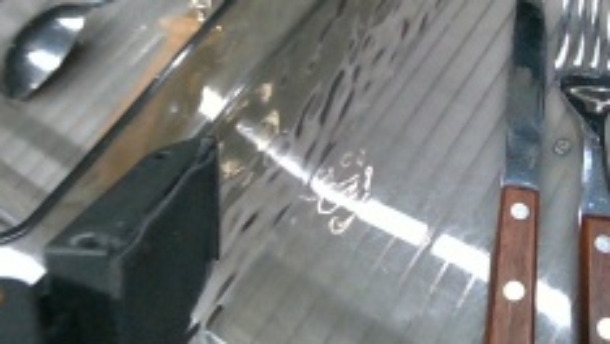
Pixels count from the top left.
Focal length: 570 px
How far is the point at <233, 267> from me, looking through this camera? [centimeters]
approx. 20 cm
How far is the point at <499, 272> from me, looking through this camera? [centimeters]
approx. 18 cm
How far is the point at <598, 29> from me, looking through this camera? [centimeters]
approx. 22 cm
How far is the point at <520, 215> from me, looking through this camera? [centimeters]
approx. 19 cm
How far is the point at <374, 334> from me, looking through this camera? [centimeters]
approx. 19 cm
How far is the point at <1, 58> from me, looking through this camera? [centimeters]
approx. 28 cm
